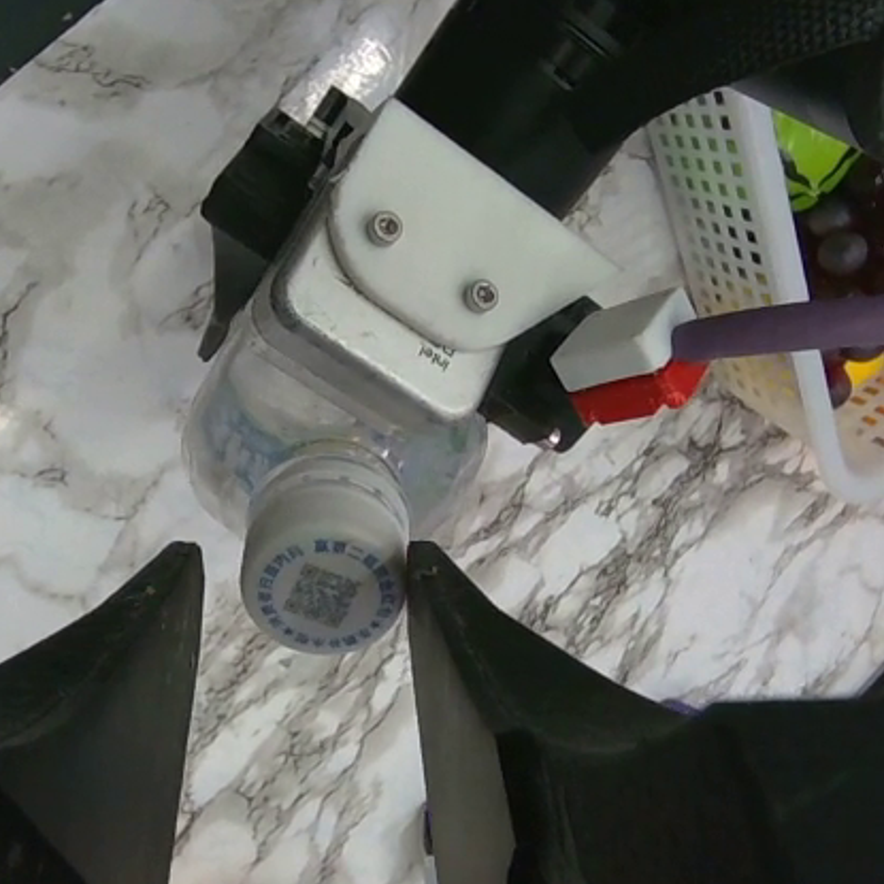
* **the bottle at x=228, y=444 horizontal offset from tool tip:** Left: 0.6 inches
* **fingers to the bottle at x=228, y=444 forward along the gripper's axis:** 1.4 inches
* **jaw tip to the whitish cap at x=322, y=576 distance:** 0.2 inches
